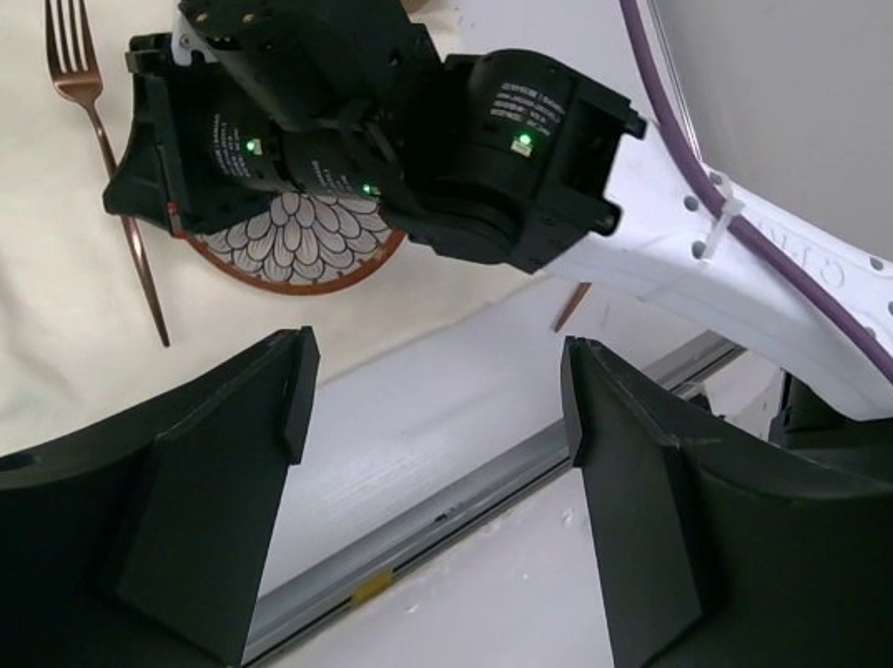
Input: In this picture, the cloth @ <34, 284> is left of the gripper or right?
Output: Left.
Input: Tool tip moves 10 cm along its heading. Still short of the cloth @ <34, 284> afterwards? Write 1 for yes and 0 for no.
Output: 1
